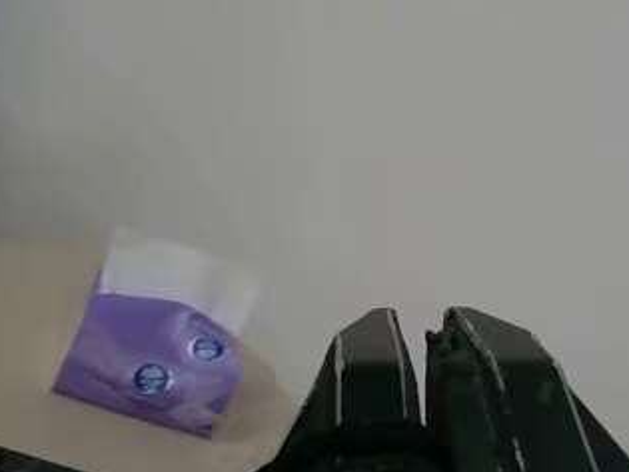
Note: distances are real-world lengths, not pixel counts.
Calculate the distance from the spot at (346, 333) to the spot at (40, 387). The distance is about 47.4 cm.
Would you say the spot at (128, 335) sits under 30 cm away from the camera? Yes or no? No
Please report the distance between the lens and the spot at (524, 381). About 7.2 cm.
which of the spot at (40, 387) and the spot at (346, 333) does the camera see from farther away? Probably the spot at (40, 387).
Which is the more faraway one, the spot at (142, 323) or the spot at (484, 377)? The more distant is the spot at (142, 323).
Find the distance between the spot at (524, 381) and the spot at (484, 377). I get 0.4 cm.
